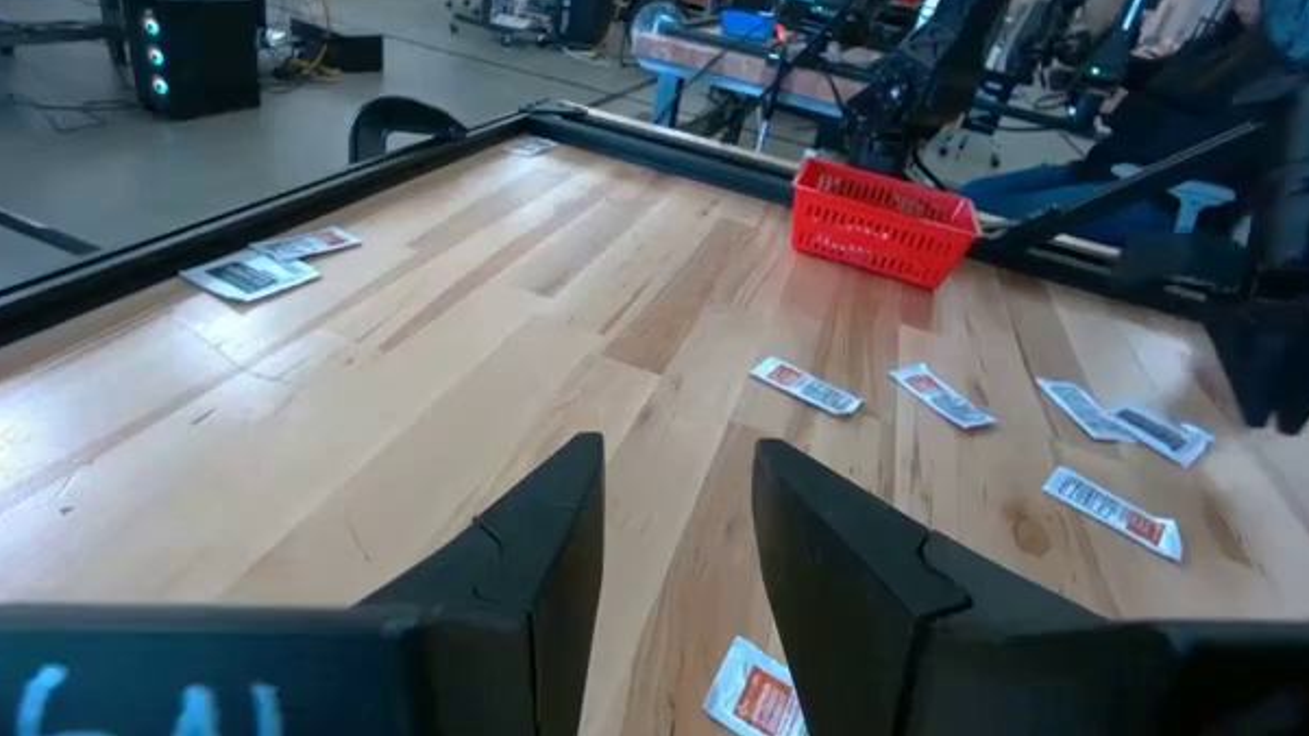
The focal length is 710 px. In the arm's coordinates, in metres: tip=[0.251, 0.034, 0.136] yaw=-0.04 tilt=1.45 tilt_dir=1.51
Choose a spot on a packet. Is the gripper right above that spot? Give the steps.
Packet: at (750, 693)
Where the gripper would land: below the image
Offset right in the image ~ 0.058 m
Offset up in the image ~ 0.073 m
Image right, in the arm's axes = (cos(yaw), sin(yaw)) = (cos(-0.04), sin(-0.04)) = (0.999, -0.040)
Image up, in the arm's axes = (-sin(yaw), cos(yaw)) = (0.040, 0.999)
Move = offset right * image right + offset up * image up = 0.058 * (0.999, -0.040) + 0.073 * (0.040, 0.999) = (0.061, 0.071) m
Target = tip + move = (0.251, 0.034) + (0.061, 0.071) = (0.312, 0.105) m
Length of the move = sqrt(0.061**2 + 0.071**2) = 0.094 m
Lined up (within 0.02 m)? 0.094 >= 0.02, so no
